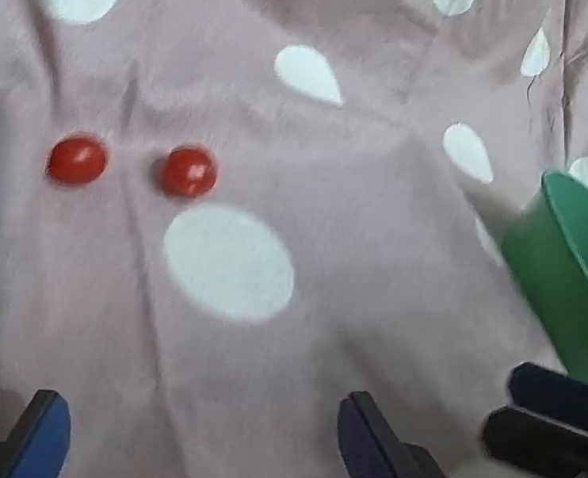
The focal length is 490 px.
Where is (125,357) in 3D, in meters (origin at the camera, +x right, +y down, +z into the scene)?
(-0.066, 0.047, 0.182)

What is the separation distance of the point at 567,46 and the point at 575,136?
117 mm

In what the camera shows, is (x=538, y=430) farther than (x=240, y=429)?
No

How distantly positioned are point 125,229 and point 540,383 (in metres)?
0.201

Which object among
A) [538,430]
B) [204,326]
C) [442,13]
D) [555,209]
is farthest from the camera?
[442,13]

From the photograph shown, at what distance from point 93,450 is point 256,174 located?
7.49 inches

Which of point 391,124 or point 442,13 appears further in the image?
point 442,13

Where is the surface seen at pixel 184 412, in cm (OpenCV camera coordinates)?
(-4.1, 6.7, 17.6)

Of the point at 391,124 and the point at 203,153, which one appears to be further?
the point at 391,124

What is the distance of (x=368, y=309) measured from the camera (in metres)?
0.262

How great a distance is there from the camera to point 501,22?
1.463 feet

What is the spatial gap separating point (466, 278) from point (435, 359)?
0.062m

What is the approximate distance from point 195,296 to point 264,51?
0.203 m

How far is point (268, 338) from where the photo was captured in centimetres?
22.1

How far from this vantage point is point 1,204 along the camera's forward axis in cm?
15.7

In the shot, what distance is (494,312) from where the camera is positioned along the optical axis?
0.918 ft

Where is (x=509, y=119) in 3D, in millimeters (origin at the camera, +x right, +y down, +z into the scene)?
(256, -140, 519)

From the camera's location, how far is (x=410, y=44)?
16.04 inches

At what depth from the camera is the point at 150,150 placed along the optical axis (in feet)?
0.861

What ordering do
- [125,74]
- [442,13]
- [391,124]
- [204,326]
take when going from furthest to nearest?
[442,13]
[391,124]
[125,74]
[204,326]

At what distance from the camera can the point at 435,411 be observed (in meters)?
0.234

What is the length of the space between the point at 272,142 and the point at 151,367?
17.0 centimetres

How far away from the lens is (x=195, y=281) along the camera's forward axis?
0.224m
